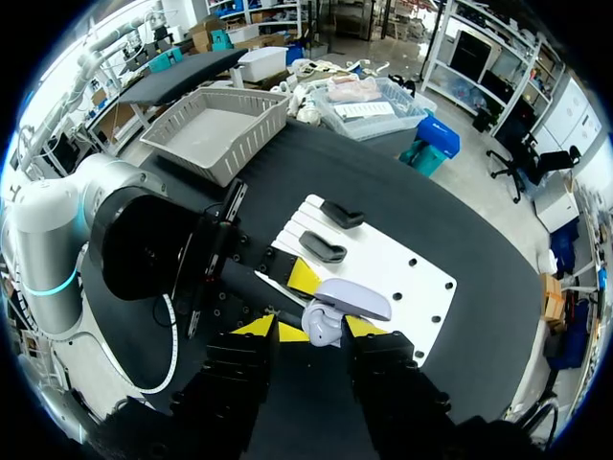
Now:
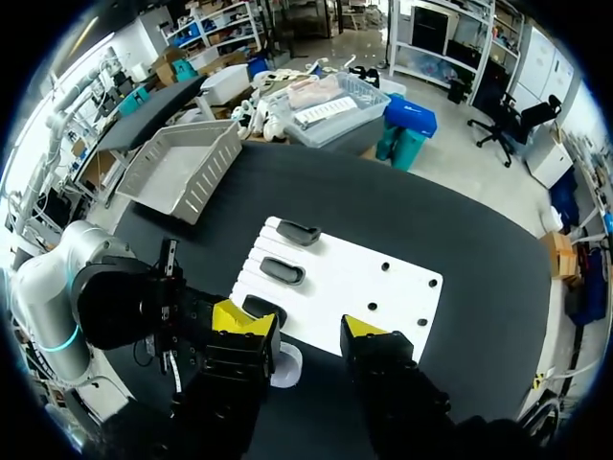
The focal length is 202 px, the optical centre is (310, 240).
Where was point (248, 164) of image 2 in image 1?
[289, 140]
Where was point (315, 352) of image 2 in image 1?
hidden
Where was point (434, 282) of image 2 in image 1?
[450, 285]
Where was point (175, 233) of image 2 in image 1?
[202, 191]
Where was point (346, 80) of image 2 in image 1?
[388, 86]
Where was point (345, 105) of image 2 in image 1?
[383, 110]
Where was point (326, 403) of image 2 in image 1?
[337, 388]
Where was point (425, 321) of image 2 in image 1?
[439, 318]
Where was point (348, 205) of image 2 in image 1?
[385, 200]
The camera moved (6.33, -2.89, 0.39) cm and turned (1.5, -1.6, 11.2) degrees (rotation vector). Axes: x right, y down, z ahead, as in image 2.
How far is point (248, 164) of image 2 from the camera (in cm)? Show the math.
Match in image 1: (289, 140)
Lens distortion: too large to triangulate
Depth by eye ≈ 39.9 cm
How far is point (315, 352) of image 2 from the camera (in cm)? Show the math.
Match in image 1: hidden, so can't triangulate
Depth by eye ≈ 25.3 cm
